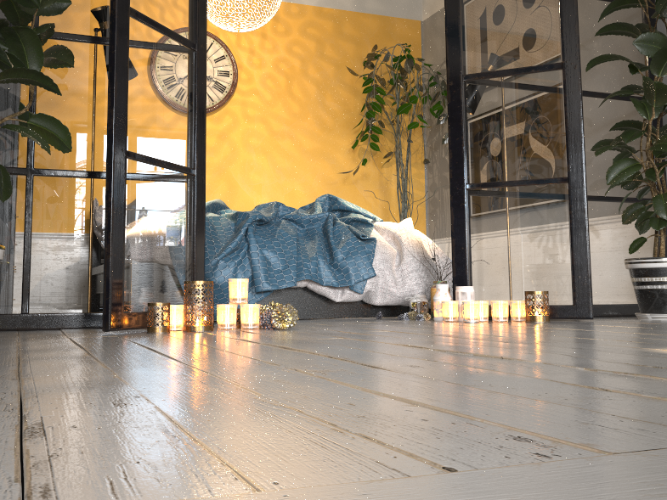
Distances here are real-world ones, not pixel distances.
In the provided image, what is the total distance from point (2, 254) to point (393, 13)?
5174mm

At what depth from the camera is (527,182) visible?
143 inches

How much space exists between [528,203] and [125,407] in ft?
9.76

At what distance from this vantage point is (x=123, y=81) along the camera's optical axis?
2731mm

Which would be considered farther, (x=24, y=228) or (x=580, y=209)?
(x=580, y=209)

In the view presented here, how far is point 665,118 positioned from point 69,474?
4356mm

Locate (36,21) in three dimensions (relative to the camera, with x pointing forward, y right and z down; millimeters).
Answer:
(3022, -1226, -944)

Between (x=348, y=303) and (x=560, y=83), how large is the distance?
1.54 metres

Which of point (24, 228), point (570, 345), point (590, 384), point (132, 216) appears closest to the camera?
point (590, 384)

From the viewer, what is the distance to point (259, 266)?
146 inches

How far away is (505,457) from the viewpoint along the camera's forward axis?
655 millimetres

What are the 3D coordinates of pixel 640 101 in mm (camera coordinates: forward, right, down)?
(3575, 1451, -705)

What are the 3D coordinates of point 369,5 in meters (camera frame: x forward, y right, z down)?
(6.65, 0.32, -2.20)

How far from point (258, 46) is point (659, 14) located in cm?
341

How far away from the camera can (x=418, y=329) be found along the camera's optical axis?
284 centimetres

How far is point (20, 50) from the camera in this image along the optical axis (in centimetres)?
260

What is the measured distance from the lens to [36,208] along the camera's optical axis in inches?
118

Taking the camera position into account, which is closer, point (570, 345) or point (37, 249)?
point (570, 345)

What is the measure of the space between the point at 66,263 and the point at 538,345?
6.30 ft

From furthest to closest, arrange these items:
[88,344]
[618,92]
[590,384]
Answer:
1. [618,92]
2. [88,344]
3. [590,384]

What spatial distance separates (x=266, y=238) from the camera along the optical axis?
12.6ft

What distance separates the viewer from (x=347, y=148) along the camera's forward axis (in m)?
6.49

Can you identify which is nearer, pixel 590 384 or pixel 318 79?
pixel 590 384
